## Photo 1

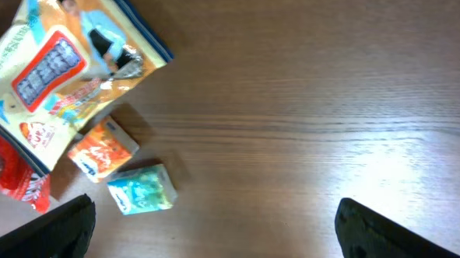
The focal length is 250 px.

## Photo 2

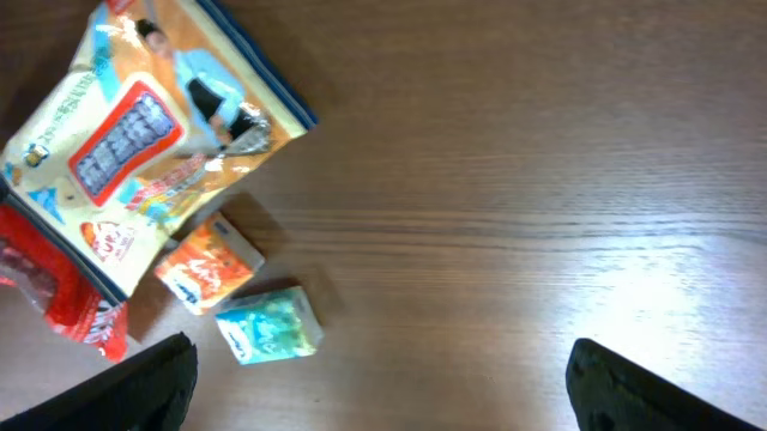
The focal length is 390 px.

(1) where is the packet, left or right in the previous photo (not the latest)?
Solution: left
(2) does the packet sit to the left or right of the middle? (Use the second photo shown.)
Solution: left
